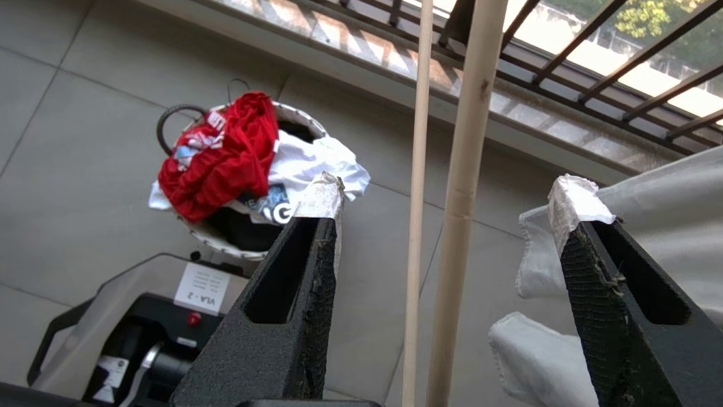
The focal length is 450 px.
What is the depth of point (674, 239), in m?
0.551
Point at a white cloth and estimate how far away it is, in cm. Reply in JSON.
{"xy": [719, 212], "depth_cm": 49.8}
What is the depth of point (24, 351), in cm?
115.1
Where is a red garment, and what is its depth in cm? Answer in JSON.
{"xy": [229, 166], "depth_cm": 86.0}
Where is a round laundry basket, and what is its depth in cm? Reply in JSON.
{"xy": [299, 125], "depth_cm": 102.6}
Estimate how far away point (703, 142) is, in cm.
112.1
